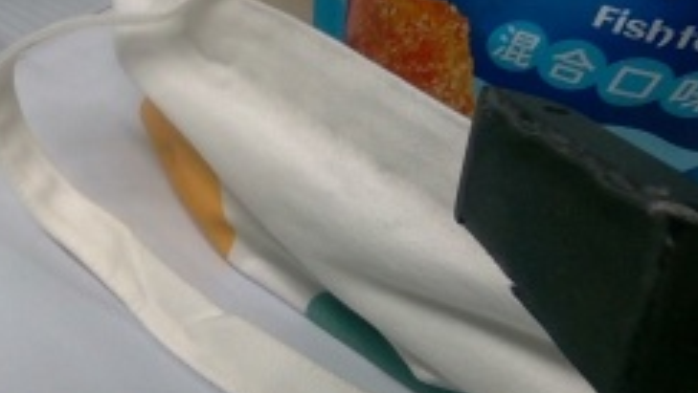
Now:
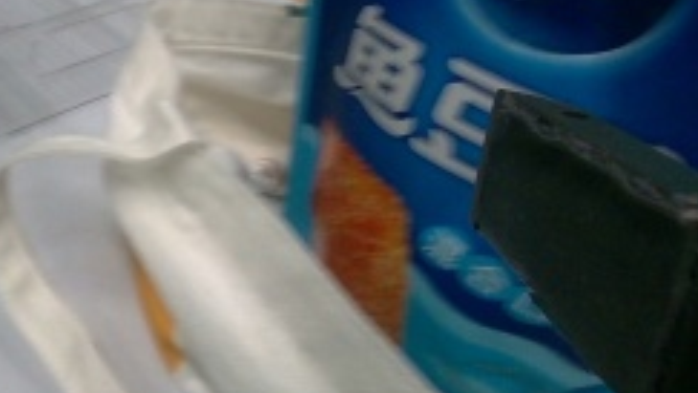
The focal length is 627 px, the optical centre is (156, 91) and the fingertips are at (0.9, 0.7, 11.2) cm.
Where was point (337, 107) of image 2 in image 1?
out of view
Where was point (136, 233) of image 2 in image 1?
[167, 102]
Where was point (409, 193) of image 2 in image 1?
out of view
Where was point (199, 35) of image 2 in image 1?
out of view
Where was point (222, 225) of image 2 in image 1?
[265, 67]
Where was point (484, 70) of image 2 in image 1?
out of view
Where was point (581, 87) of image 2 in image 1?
out of view
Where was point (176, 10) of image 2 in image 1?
out of view
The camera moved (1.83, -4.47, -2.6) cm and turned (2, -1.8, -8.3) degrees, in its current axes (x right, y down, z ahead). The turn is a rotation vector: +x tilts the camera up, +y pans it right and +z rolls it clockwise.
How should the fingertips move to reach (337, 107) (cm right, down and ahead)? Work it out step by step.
Match in image 1: out of view, so can't triangulate
Estimated depth ≈ 25.3 cm
Right of the camera = (x − centre x) × depth / focal length = (337 − 156) × 25.3 / 627 = 7.3 cm
Down from the camera = (y − centre y) × depth / focal length = (107 − 91) × 25.3 / 627 = 0.6 cm
Offset = (right, down, depth) − fingertips = (7.3, 0.6, 25.3) − (0.9, 0.7, 11.2) = (6.4, -0.1, 14.1) cm
Between the fingers? no
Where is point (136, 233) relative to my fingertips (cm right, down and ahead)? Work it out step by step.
Match in image 1: (167, 102)
Lens distortion: small
Corrected for the turn = (167, 102) rotated by (-2, 1.8, 8.3) degrees = (183, 127)
Disparity in y = 127 − 233 = -106 px
Pixels from centre = 127 − 91 = 36 px
Depth = (focal length × move down − pixels from centre × move ahead) / disparity = (627 × (-4.47) − 36 × (-2.6)) / (-106) = (-2802.69 − (-93.6)) / (-106) = -2709.09 / (-106) = 25.6 cm
Right of the camera = (x − centre x) × depth / focal length = (136 − 156) × 25.6 / 627 = -0.8 cm
Down from the camera = (y − centre y) × depth / focal length = (233 − 91) × 25.6 / 627 = 5.8 cm
Offset = (right, down, depth) − fingertips = (-0.8, 5.8, 25.6) − (0.9, 0.7, 11.2) = (-1.7, 5.1, 14.4) cm
Between the fingers? no
